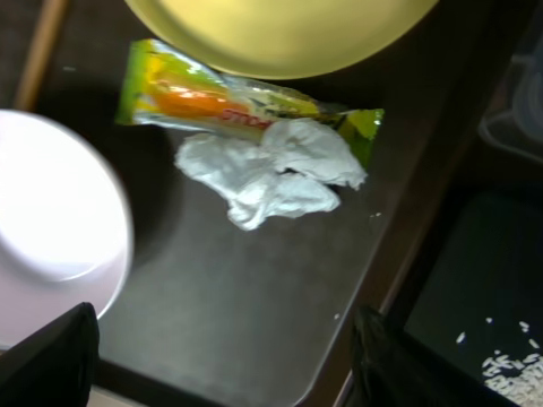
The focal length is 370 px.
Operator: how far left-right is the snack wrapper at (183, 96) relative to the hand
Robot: Left 1.9 cm
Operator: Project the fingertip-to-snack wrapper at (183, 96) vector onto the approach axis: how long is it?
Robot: 12.4 cm
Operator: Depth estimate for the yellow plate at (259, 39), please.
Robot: 18.9 cm
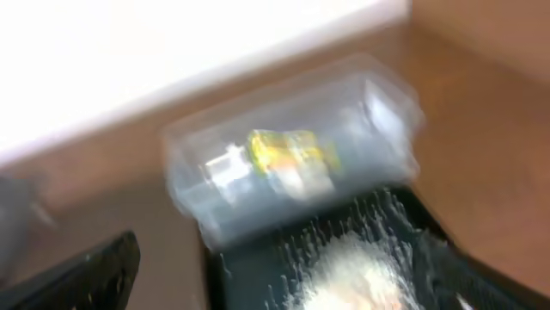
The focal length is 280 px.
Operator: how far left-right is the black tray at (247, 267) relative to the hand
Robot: Left 3.2 cm
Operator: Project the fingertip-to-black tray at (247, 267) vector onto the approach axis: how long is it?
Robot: 18.0 cm
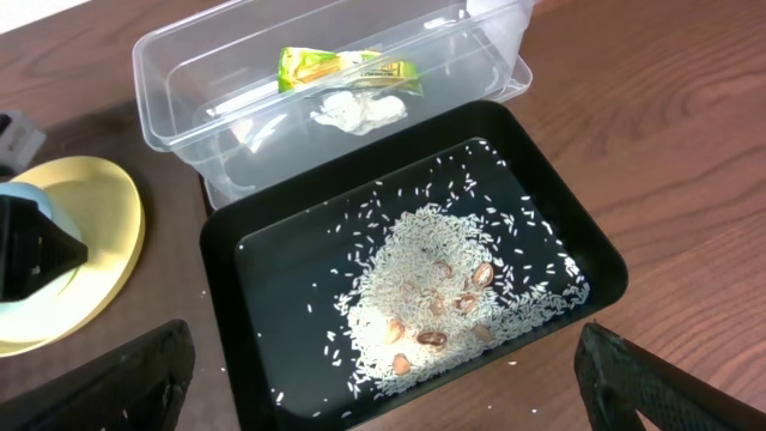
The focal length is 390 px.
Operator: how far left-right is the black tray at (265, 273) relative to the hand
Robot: Left 9.5 cm
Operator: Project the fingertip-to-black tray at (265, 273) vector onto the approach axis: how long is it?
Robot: 19.8 cm
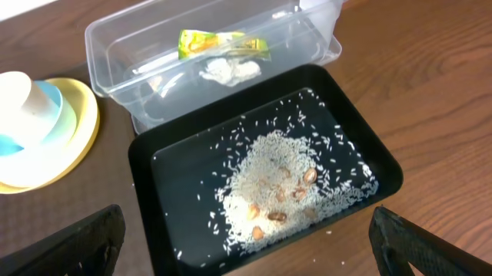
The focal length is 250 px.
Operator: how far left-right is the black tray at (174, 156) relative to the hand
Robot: Left 9.2 cm
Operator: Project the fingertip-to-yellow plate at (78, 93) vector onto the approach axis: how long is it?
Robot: 30.1 cm
